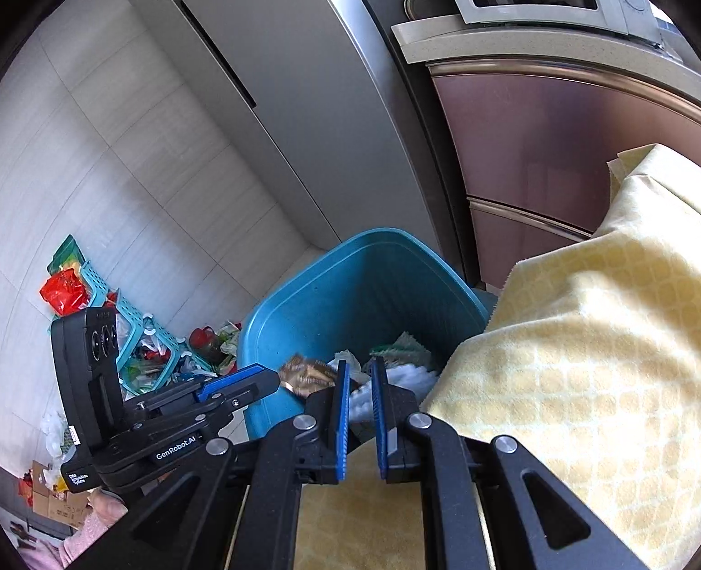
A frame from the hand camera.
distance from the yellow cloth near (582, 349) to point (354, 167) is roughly 26.5 inches
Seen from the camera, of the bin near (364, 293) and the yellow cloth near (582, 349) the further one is the bin.
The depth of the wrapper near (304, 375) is 9.9 inches.
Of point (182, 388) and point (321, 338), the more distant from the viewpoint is point (321, 338).
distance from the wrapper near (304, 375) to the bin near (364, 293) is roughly 4.6 inches
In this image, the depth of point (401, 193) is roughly 24.4 inches.
